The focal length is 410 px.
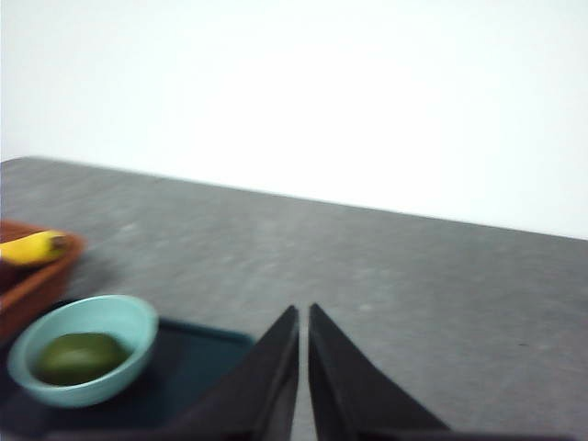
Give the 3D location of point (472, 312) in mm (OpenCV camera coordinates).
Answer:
(218, 119, 528)

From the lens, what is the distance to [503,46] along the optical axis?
0.594m

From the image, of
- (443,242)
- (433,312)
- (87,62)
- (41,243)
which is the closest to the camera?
(41,243)

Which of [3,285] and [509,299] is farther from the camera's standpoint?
[509,299]

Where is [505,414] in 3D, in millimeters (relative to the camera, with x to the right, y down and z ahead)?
(198, 190, 404)

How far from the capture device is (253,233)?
677 mm

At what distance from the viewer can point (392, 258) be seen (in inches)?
24.76

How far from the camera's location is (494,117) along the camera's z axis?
64.2 centimetres

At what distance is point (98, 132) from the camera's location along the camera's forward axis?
0.843 metres

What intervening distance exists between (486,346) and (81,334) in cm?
43.4

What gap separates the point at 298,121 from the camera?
72.4 cm

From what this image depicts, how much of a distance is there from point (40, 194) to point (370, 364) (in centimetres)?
84.9

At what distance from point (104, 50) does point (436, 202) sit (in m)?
0.657

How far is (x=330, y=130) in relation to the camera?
28.26 inches

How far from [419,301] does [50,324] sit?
0.427 meters

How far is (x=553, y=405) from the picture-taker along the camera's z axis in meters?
0.413

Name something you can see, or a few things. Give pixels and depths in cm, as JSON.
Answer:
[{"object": "tray", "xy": [192, 354], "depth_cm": 45.2}, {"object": "dark green avocado", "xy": [81, 357], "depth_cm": 38.1}]

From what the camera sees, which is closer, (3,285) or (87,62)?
(3,285)
